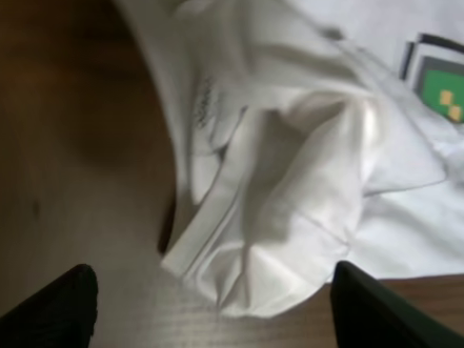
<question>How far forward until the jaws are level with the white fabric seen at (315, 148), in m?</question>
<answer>0.074 metres</answer>
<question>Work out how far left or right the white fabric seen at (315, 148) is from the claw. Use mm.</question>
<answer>right by 51 millimetres</answer>
